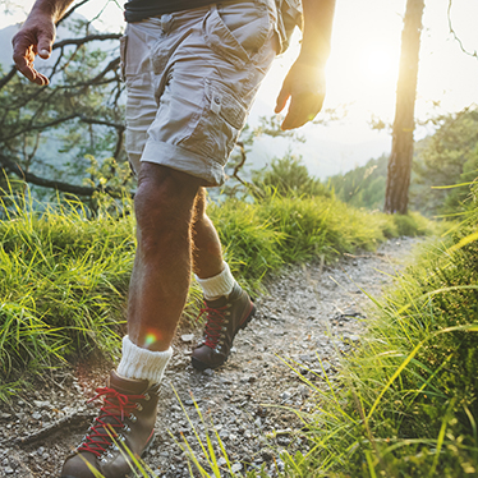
A gripper closing on the hiking boot near (223, 327) needs an opening of about 117 mm.
Going straight from the khaki cargo shorts near (194, 83) to the white sock near (142, 363) covers 584 mm.
Checking the white sock near (142, 363) against the hiking boot near (223, 327), the one with less depth is the white sock.
The camera sees the khaki cargo shorts at a depth of 880 mm.
